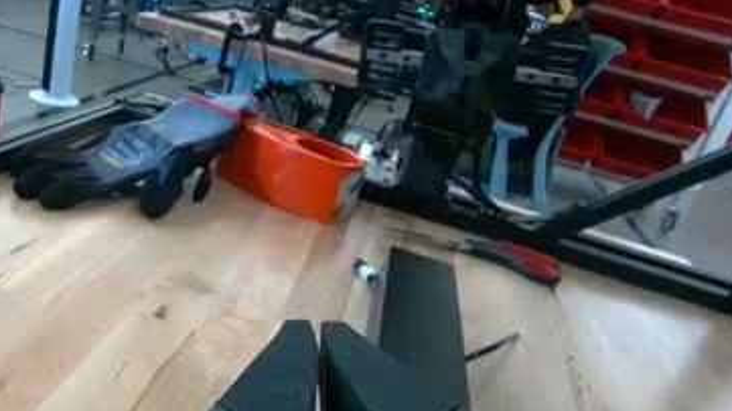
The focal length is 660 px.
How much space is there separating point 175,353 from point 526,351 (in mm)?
273

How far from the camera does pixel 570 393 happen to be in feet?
1.557

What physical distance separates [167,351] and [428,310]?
0.736 ft

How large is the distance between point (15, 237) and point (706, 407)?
0.520 metres

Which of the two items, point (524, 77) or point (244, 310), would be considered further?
point (524, 77)

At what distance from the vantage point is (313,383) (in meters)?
0.080

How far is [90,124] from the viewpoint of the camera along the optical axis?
0.670m

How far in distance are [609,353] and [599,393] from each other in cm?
7.9

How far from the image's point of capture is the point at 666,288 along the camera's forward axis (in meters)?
0.743

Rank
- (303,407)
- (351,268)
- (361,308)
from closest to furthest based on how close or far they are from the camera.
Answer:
(303,407)
(361,308)
(351,268)

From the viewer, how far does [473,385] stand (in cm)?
44.6

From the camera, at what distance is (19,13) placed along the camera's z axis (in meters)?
4.762

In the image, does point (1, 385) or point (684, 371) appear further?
point (684, 371)

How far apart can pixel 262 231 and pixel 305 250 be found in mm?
44

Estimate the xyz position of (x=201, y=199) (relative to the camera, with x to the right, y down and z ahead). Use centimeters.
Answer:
(-15.6, -0.6, 60.8)

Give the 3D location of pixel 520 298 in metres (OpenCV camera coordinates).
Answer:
(0.134, 0.084, 0.610)

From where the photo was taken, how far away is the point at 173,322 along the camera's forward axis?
0.403m

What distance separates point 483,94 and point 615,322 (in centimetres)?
24.6

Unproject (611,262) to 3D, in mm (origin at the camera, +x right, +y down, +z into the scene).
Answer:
(255, 61, 743)

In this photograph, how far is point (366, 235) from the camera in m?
0.645

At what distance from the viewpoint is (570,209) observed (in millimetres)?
758

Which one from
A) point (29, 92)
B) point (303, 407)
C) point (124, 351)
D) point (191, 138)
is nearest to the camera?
point (303, 407)

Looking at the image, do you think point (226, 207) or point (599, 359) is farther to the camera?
point (226, 207)
